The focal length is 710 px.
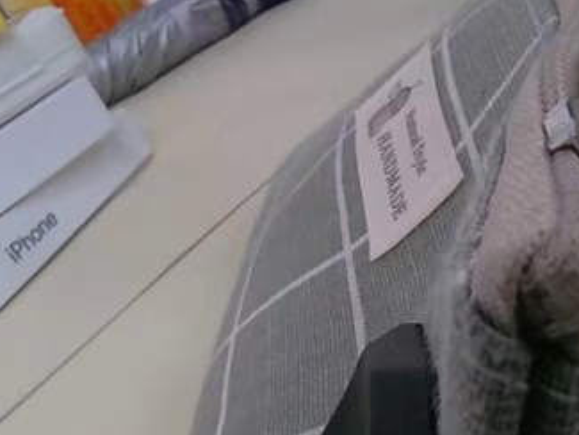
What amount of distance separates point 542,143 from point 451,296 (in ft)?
0.07

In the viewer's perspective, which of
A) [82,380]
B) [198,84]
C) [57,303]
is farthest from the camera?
[198,84]

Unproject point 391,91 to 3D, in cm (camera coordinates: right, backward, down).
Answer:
(2.5, -17.2, -3.0)

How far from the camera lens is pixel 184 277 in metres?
0.26

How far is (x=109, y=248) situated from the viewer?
0.31 m

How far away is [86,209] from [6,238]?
0.142 ft

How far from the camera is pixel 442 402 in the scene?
0.198 feet

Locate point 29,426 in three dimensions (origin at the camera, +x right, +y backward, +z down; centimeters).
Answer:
(-7.8, -21.6, 6.3)

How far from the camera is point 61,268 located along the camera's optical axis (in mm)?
311

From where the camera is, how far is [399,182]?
0.462 feet

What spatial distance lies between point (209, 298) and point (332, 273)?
0.10m

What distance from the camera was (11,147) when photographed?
31.3cm

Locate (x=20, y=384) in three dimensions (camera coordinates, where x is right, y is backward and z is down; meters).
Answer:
(-0.089, -0.241, 0.056)

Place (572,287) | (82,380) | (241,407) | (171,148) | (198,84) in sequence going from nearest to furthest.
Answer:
(572,287) < (241,407) < (82,380) < (171,148) < (198,84)

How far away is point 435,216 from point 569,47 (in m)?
0.04

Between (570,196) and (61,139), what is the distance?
11.79 inches

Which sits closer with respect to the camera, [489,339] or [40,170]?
[489,339]

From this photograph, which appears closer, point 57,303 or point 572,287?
point 572,287

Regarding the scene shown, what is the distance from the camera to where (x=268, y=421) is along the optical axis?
127 millimetres

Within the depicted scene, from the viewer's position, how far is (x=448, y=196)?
0.12 metres

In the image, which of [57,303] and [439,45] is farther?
[57,303]

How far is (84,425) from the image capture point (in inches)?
8.00
